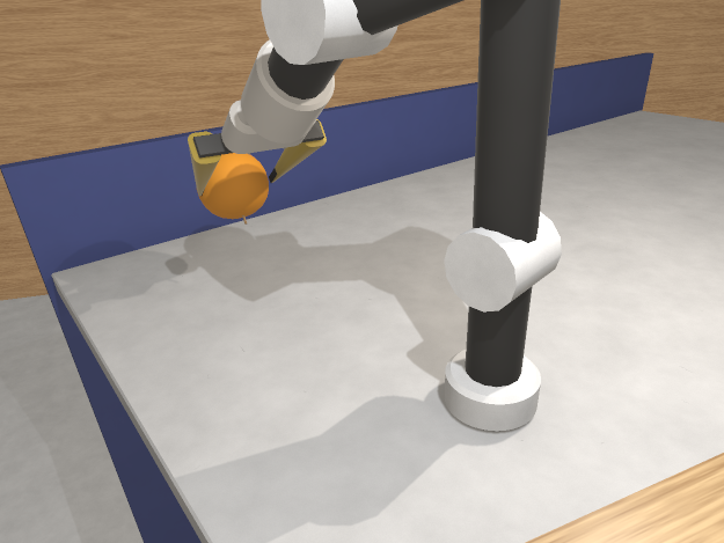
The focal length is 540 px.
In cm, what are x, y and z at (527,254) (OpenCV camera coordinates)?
(11.1, -1.1, 36.1)

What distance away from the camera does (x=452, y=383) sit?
0.428m

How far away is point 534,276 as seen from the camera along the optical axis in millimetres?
371

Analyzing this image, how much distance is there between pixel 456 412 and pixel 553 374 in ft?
0.366

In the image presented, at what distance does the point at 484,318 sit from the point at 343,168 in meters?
0.595

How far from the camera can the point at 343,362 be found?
0.513m

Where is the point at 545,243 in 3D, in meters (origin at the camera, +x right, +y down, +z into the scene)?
(0.128, -0.019, 0.376)

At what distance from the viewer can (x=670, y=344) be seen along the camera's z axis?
51.4cm

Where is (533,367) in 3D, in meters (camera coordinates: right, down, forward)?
(0.141, 0.079, 0.437)

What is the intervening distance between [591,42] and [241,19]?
1.519 metres

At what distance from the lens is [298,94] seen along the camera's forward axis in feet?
1.311

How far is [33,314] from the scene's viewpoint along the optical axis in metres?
2.329

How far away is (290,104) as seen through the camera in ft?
1.319

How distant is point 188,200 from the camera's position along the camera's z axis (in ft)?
2.606

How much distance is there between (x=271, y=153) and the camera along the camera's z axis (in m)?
0.848

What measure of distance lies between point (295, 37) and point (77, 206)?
500mm
